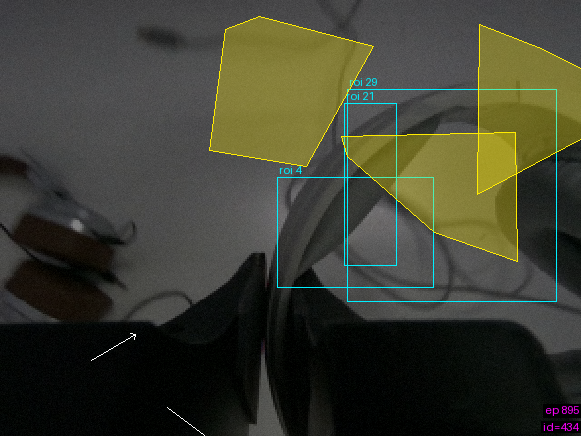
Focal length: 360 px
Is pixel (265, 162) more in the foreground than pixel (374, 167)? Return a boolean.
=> False
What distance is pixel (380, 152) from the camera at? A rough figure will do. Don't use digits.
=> Twelve centimetres
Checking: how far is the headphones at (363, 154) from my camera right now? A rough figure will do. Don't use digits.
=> Twelve centimetres
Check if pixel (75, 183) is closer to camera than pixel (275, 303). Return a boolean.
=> False
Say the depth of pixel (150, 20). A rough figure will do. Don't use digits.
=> Forty centimetres
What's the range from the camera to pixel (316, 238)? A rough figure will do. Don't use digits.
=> Twelve centimetres
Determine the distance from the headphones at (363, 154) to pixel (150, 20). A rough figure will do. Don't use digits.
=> Forty centimetres
